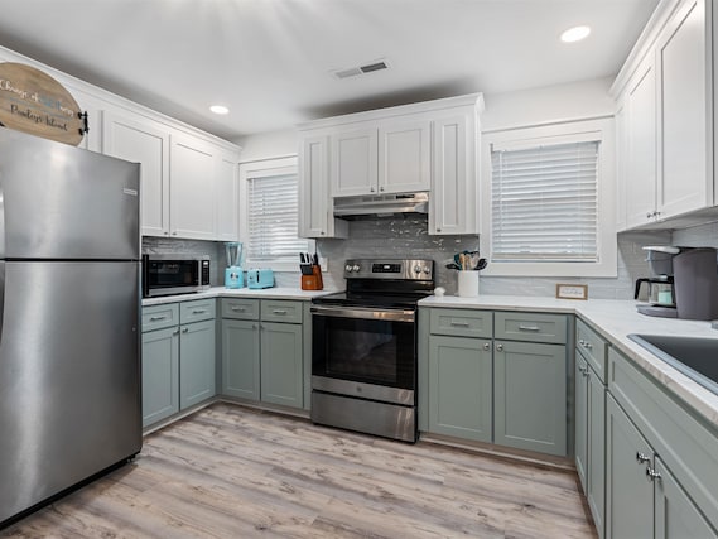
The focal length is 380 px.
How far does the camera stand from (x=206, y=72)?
8.41 feet

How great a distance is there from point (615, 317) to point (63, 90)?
10.8 feet

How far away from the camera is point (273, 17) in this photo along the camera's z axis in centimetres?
199

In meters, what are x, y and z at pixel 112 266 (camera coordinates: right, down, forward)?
(-1.35, -0.01, 2.06)

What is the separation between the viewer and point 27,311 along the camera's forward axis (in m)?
1.69

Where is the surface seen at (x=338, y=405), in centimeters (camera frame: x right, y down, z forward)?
(-14, 96, 268)

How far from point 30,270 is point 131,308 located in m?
0.56

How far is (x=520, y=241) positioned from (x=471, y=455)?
5.12 feet

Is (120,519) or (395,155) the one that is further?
(395,155)

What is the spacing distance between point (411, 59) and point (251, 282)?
7.32ft

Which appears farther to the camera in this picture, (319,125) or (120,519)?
(319,125)

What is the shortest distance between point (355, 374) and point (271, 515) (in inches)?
41.0

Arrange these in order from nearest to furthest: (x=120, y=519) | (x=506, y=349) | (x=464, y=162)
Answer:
(x=120, y=519)
(x=506, y=349)
(x=464, y=162)

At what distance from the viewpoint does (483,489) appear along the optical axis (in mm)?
2020

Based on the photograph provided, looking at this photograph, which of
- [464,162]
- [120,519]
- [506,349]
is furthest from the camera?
[464,162]

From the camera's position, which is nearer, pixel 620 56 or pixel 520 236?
pixel 620 56

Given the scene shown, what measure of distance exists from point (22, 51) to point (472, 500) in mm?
3612

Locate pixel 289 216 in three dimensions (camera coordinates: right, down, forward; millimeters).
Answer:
(-693, -527, 3771)

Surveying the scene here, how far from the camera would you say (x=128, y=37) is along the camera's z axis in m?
2.15

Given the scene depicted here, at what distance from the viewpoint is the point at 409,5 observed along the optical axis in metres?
1.92

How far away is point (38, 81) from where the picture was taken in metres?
2.14

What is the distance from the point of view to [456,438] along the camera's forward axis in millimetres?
2453

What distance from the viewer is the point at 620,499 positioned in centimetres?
129
